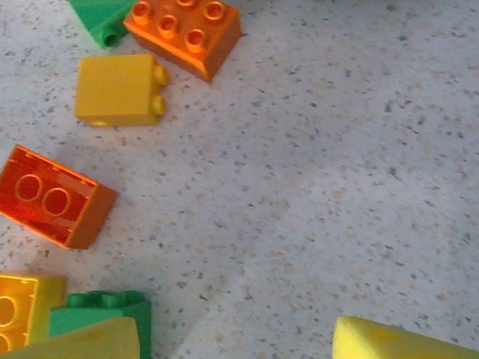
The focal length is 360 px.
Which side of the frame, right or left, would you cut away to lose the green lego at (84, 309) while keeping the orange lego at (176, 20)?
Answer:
left
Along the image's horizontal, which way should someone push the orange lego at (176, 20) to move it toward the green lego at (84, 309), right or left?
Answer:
left
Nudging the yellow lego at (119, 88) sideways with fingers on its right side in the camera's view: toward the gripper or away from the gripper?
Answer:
away from the gripper
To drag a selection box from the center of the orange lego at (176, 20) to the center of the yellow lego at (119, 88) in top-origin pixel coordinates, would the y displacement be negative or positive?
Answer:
positive
